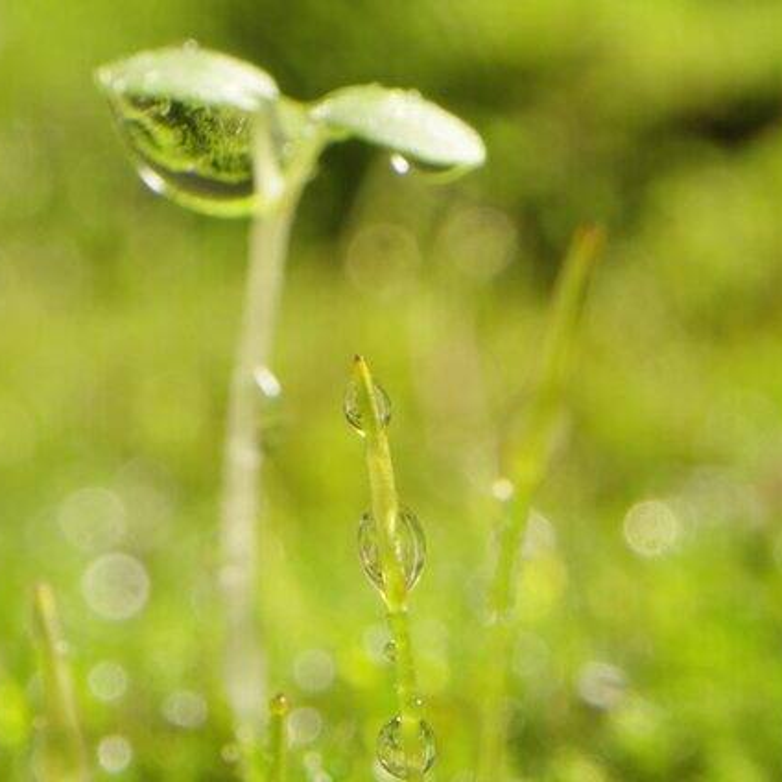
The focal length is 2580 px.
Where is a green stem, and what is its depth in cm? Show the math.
Location: (246, 438)
Opposite edges: (246, 775), (268, 117)
Size in the image = √((268 − 246)² + (775 − 117)²) = 658 px
Physical size ≈ 1.9 cm
Depth = focal length × physical size ÷ size in the image = 2580 × 1.9 ÷ 658 = 7.4 cm
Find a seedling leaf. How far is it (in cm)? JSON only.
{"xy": [192, 124], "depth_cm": 6.9}
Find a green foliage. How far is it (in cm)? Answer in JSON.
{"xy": [402, 126], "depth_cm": 6.7}
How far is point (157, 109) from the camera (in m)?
0.069
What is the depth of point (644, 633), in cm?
10.0
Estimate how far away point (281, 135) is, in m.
0.072
